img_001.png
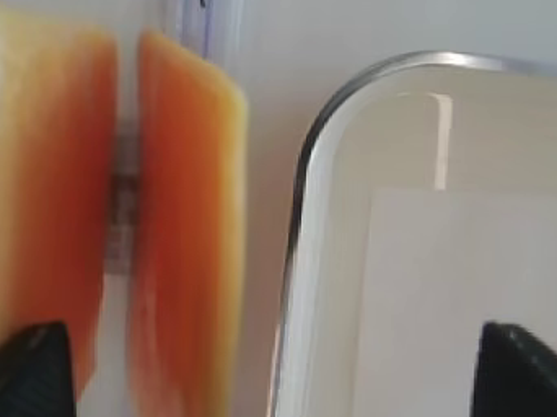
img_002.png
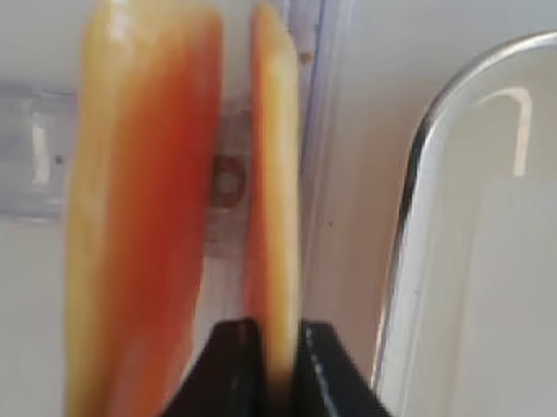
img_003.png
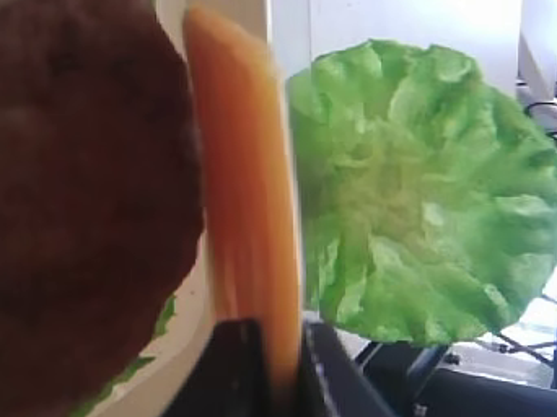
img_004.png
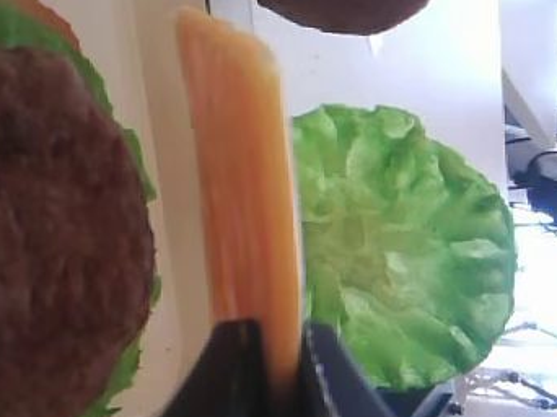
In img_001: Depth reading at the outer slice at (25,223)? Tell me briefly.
The camera sees the outer slice at (25,223) at a depth of 0.117 m.

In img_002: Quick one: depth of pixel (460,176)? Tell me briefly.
Seen from the camera, pixel (460,176) lies at a depth of 0.195 m.

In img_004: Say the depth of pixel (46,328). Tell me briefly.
Measured from the camera, pixel (46,328) is 0.176 m away.

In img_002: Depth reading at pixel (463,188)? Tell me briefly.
Seen from the camera, pixel (463,188) lies at a depth of 0.196 m.

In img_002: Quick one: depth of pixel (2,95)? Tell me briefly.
The camera sees pixel (2,95) at a depth of 0.196 m.

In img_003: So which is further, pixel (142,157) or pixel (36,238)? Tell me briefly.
Between pixel (142,157) and pixel (36,238), the more distant from the lens is pixel (142,157).

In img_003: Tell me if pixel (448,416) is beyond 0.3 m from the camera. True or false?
True

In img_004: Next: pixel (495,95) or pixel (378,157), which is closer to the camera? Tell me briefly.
Of pixel (495,95) and pixel (378,157), the camera is closer to pixel (378,157).

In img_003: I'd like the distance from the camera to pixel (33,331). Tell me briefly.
Pixel (33,331) lies at roughly 0.143 m from the camera.

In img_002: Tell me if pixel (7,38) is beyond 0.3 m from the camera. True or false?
False

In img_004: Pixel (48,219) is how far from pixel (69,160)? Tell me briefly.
Pixel (69,160) and pixel (48,219) are 0.014 m apart.

